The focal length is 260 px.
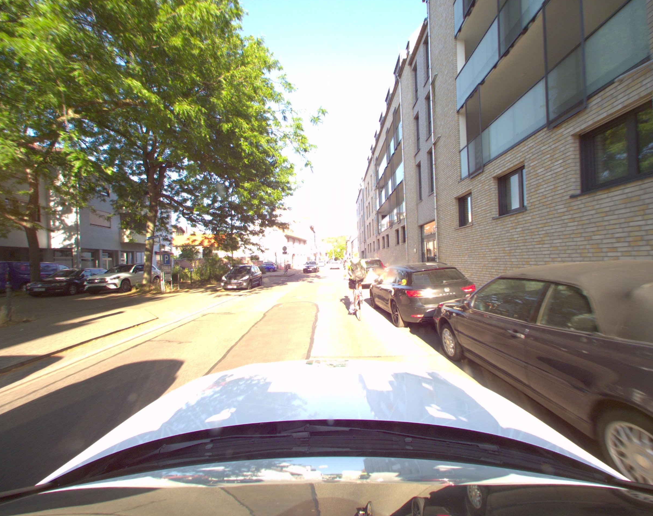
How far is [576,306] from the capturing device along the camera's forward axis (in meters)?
2.16

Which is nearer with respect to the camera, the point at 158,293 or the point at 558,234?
the point at 558,234

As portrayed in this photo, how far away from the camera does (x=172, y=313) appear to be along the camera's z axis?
28.7 ft

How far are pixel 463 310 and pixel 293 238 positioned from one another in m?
53.9

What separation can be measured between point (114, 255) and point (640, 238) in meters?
31.4

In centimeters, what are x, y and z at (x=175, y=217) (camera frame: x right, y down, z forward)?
(-1127, -298, 1953)

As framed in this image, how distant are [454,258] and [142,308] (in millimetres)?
12124

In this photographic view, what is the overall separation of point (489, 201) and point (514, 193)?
0.80m

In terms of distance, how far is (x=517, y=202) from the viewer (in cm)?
752

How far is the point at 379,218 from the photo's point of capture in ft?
102

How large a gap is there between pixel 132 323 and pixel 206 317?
1831 mm

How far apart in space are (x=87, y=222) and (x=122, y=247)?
426 cm

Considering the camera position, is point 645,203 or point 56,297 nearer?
point 645,203

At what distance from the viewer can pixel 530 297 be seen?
252cm

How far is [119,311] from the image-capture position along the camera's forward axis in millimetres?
8818

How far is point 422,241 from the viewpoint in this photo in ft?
51.7

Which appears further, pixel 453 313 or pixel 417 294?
pixel 417 294

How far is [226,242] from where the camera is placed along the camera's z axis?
20287 mm

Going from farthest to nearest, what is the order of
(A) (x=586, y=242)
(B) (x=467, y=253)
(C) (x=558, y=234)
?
(B) (x=467, y=253) > (C) (x=558, y=234) > (A) (x=586, y=242)

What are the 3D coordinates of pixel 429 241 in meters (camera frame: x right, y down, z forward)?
(5.55, -0.89, 14.22)

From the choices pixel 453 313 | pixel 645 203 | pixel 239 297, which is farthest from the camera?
pixel 239 297

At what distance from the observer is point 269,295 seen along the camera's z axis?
12.6m

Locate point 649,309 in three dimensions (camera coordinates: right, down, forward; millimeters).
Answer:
(2092, 330, 1728)
